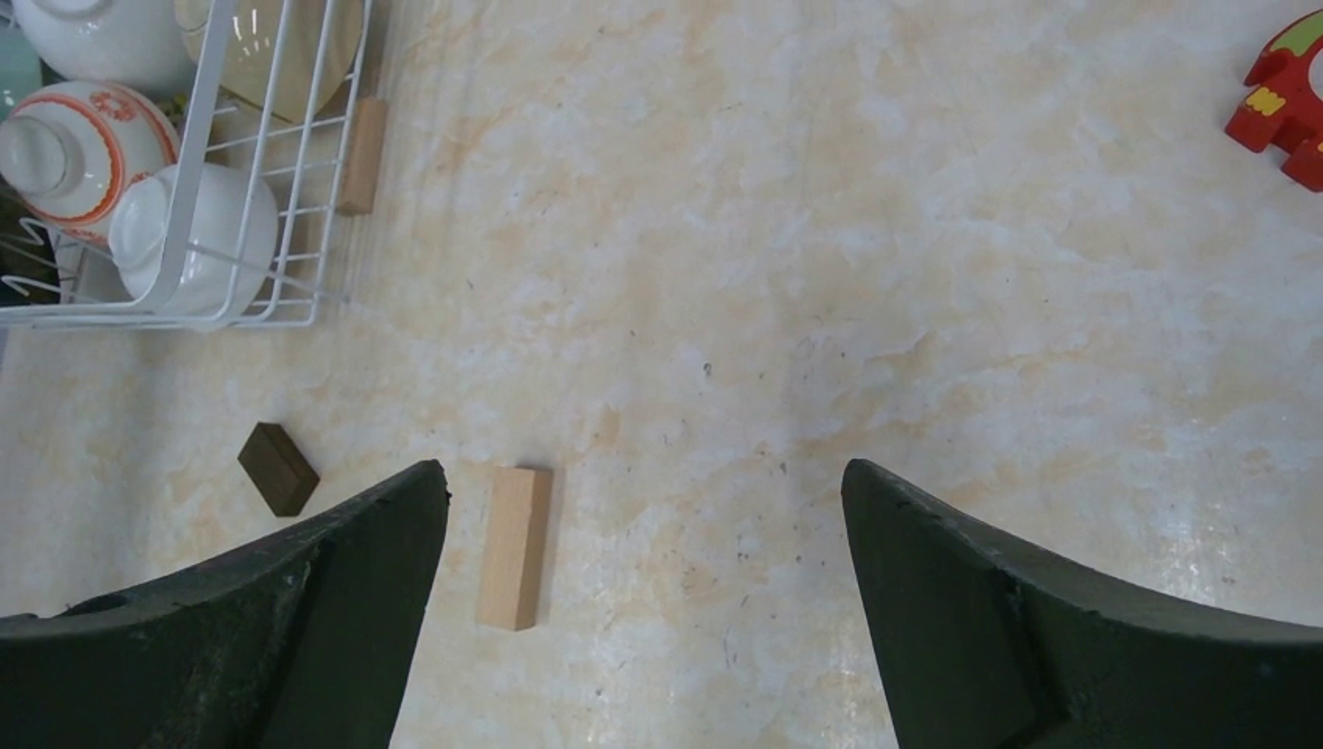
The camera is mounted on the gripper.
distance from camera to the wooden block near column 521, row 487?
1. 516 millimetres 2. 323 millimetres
2. 323 millimetres
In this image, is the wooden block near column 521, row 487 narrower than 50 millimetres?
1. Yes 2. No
1. Yes
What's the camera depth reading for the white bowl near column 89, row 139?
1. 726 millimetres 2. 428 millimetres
2. 428 millimetres
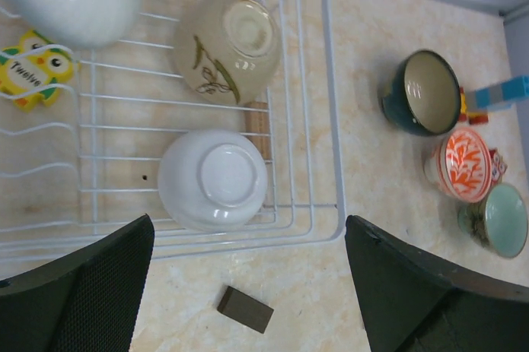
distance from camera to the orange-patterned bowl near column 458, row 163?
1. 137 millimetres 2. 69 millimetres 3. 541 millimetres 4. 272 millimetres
3. 541 millimetres
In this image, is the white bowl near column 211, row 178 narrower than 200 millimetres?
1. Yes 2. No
1. Yes
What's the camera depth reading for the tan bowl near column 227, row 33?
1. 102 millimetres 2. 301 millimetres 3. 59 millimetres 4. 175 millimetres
2. 301 millimetres
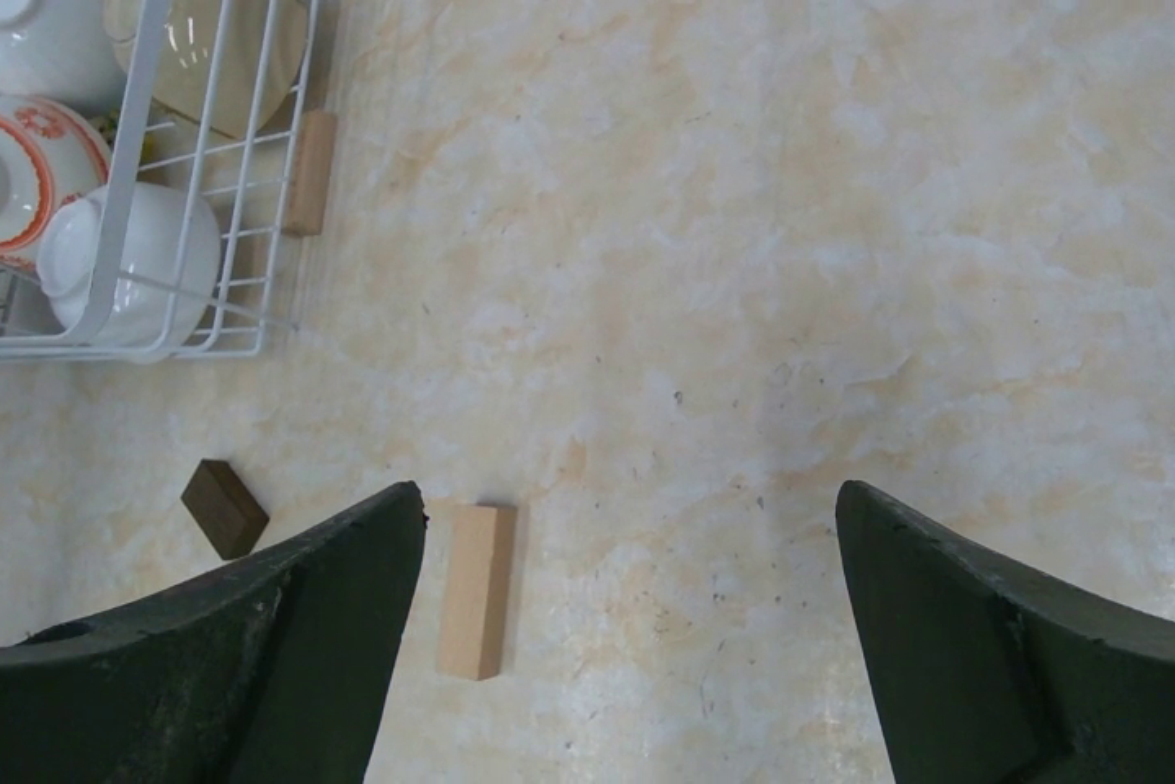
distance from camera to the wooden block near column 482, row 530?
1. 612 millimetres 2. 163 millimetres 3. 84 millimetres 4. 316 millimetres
4. 316 millimetres
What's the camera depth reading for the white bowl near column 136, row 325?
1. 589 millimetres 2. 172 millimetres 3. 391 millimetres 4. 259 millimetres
3. 391 millimetres
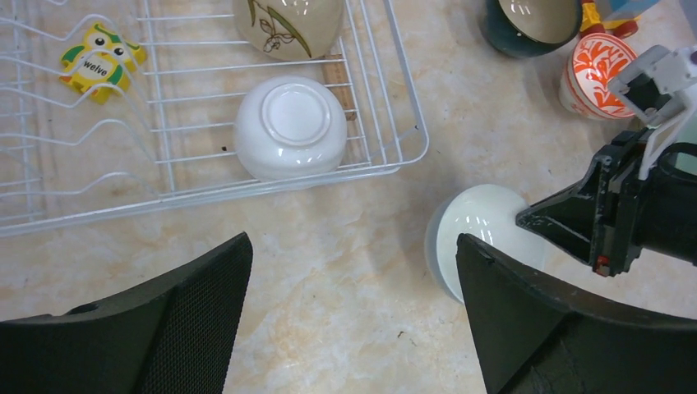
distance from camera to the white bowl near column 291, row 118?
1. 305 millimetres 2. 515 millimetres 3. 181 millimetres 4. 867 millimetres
1. 305 millimetres
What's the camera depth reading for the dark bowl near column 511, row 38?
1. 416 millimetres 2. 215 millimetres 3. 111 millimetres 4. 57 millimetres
1. 416 millimetres
